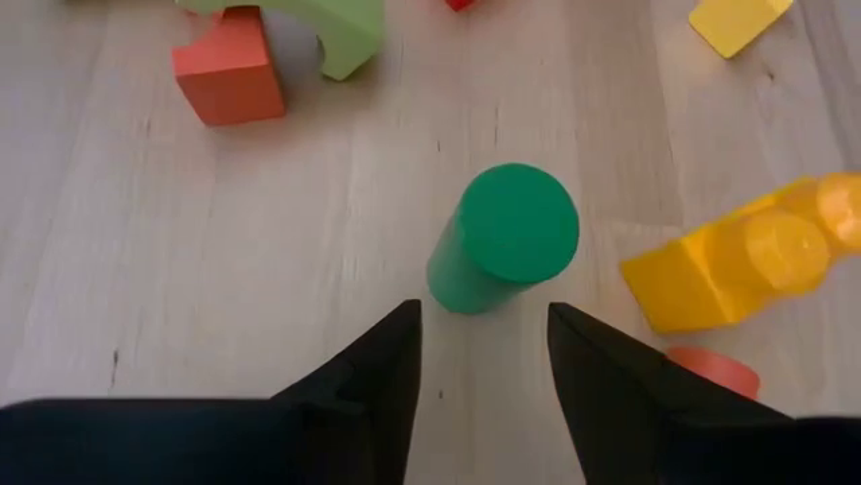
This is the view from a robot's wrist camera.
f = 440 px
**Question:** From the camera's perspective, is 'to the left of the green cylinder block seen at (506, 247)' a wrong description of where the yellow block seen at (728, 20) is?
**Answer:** yes

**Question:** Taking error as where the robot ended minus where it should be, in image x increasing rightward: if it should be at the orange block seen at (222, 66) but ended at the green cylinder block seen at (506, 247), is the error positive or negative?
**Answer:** positive

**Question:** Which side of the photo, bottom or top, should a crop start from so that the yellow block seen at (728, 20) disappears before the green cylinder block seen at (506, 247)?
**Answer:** top

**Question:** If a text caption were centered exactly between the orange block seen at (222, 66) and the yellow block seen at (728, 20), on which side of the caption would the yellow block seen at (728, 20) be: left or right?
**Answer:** right

